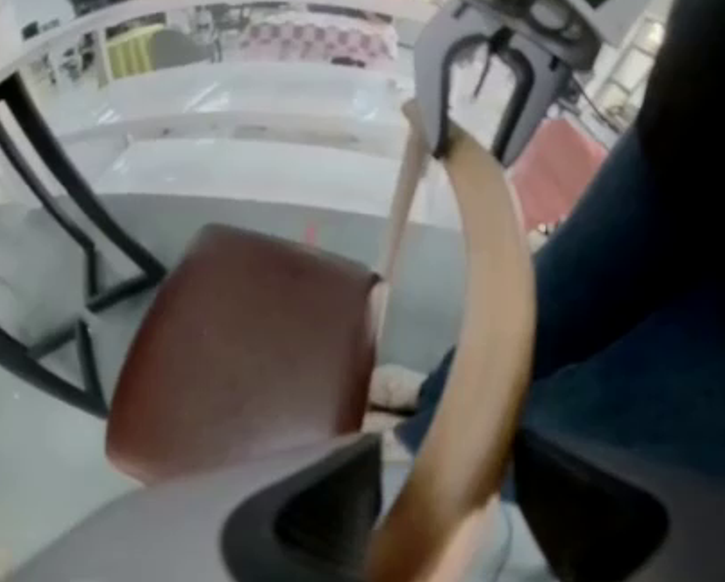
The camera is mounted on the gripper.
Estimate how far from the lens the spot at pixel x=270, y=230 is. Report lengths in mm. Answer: 1031 mm
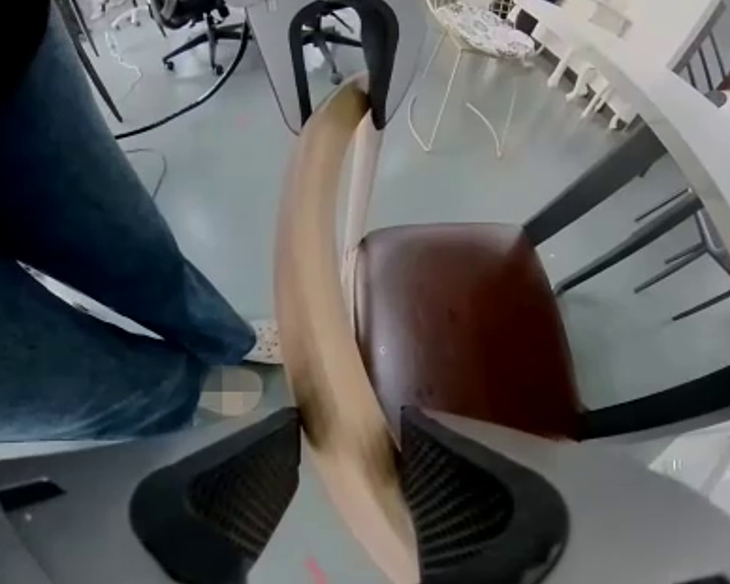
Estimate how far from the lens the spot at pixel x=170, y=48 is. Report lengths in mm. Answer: 1286 mm
